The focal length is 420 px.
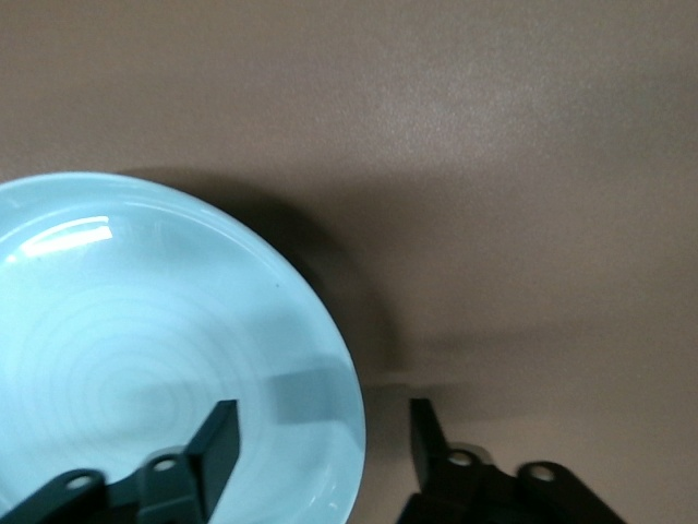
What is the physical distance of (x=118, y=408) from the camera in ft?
0.575

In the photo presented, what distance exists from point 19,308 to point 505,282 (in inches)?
7.53

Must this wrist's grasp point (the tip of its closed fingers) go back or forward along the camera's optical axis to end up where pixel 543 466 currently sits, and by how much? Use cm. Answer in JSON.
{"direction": "back", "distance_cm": 5.9}

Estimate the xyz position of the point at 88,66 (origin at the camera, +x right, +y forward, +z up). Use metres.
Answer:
(-0.092, 0.147, 0.070)

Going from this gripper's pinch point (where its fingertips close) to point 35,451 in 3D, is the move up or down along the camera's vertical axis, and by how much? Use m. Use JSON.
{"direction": "down", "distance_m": 0.022}

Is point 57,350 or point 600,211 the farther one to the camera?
point 57,350

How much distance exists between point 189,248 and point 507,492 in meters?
0.129

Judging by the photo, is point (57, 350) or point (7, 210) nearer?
point (7, 210)

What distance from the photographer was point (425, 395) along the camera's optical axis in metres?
0.169

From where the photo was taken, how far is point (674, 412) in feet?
0.541

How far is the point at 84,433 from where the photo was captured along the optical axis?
17.9 centimetres

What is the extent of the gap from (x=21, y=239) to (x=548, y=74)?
20.1 centimetres

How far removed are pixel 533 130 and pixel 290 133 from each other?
8.5cm

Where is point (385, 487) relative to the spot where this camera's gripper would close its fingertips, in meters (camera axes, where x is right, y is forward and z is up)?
(0.025, 0.014, -0.035)

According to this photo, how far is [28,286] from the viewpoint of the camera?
165 millimetres

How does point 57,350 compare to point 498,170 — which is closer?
point 498,170

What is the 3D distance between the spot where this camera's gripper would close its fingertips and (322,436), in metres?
0.013

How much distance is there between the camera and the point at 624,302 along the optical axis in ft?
0.513

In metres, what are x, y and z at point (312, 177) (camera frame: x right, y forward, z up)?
(-0.014, 0.152, 0.031)

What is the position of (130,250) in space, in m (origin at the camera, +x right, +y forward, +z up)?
(-0.084, 0.160, 0.005)

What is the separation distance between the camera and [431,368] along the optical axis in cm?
16.6

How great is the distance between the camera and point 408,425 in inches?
6.77

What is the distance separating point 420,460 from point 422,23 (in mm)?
142

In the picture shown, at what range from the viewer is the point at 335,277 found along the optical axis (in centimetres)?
16.1

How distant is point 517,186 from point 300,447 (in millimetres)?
133
